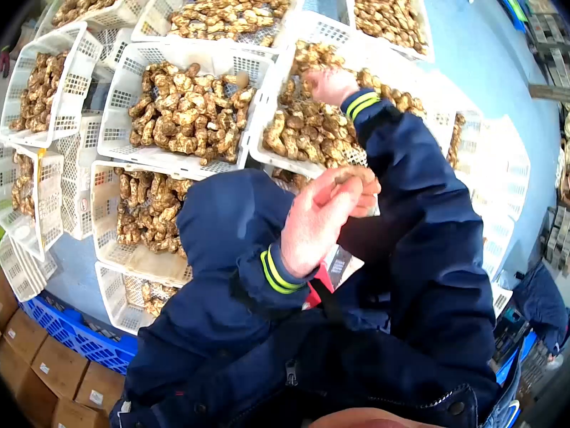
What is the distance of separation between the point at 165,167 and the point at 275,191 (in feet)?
1.26

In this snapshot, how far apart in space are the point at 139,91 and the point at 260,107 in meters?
0.48

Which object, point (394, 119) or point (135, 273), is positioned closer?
point (394, 119)

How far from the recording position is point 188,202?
10.91 inches

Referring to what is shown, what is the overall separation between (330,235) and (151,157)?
57.5cm

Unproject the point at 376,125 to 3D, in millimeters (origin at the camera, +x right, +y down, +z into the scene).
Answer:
(132, -128, 280)

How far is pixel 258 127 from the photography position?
42.3 cm

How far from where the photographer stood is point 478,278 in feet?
0.52

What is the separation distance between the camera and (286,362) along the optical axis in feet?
0.56

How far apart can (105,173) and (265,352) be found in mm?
706

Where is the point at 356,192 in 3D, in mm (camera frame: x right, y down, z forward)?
(72, -22, 213)

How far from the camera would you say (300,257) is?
0.21 m

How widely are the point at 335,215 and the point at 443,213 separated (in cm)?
14.3

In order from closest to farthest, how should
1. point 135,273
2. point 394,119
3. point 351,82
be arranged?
point 394,119 → point 351,82 → point 135,273

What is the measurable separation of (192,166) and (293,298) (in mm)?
462

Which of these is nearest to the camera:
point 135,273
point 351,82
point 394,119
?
point 394,119

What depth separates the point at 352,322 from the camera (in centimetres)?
38.6

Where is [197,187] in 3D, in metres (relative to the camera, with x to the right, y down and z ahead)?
(-0.117, -0.035, 0.277)

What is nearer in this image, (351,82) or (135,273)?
(351,82)

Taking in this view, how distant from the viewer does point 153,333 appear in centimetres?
20.8

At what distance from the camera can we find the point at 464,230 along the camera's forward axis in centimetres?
20.1

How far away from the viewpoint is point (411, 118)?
244 millimetres
